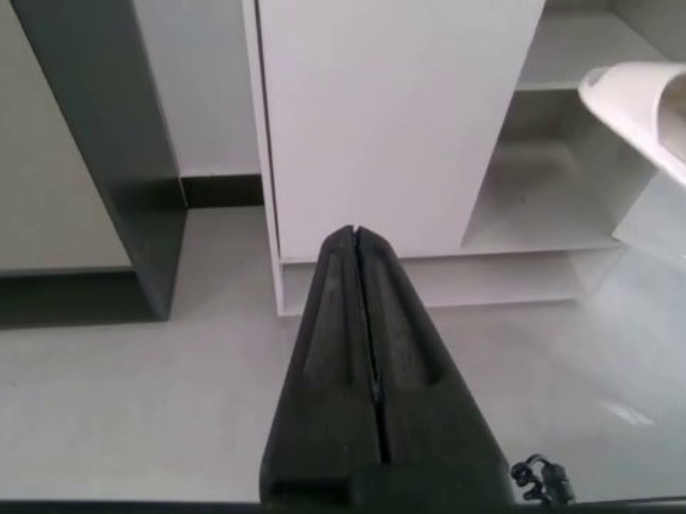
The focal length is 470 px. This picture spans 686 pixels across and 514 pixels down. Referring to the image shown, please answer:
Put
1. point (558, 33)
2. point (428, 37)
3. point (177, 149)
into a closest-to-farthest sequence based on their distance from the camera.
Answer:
1. point (428, 37)
2. point (558, 33)
3. point (177, 149)

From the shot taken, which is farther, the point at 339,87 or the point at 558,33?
the point at 558,33

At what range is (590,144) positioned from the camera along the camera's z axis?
0.735 m

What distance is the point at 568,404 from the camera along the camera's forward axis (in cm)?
67.5

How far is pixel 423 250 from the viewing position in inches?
25.19

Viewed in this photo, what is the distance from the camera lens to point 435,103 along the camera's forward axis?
46.8 centimetres

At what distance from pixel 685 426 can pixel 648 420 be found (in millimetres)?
49

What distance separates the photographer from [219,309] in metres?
0.741

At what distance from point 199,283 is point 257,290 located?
3.95 inches

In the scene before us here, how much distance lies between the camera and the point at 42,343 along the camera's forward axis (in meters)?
0.681

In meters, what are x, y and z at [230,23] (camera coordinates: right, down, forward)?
(-0.159, -0.330, 0.651)

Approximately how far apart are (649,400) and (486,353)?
0.233 meters

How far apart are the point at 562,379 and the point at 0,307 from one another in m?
0.857

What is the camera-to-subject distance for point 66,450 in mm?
584

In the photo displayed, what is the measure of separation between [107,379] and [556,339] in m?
0.680

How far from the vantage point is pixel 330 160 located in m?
0.506

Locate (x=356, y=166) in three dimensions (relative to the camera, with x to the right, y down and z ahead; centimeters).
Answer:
(1.4, -10.0, 51.7)

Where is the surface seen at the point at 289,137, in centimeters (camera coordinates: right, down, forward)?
(-5.5, -12.2, 47.8)

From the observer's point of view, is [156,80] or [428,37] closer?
[428,37]

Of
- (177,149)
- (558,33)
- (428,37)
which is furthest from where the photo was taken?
(177,149)

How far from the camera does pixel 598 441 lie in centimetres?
64.5

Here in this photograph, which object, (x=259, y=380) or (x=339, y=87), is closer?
(x=339, y=87)

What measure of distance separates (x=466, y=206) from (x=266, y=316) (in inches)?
13.87
